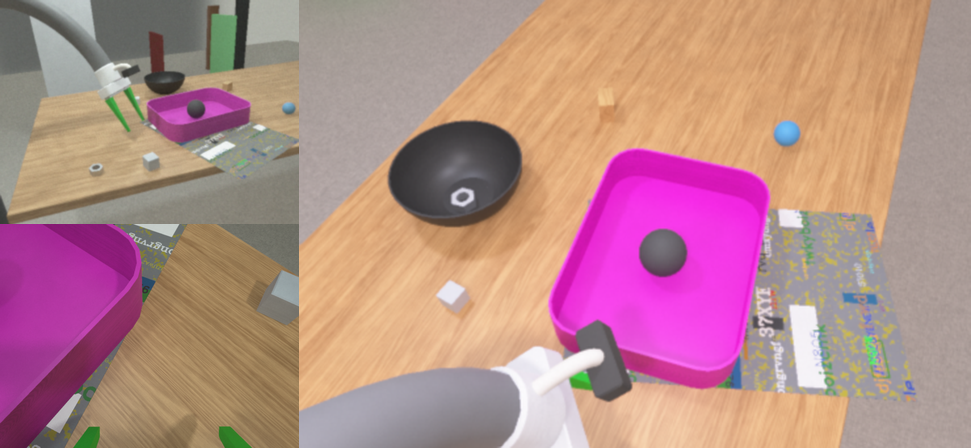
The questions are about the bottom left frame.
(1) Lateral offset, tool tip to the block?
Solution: Right 11.5 centimeters.
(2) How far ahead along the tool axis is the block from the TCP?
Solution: Approximately 6.2 centimeters.
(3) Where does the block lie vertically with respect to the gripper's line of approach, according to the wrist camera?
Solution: Up 9.1 centimeters.
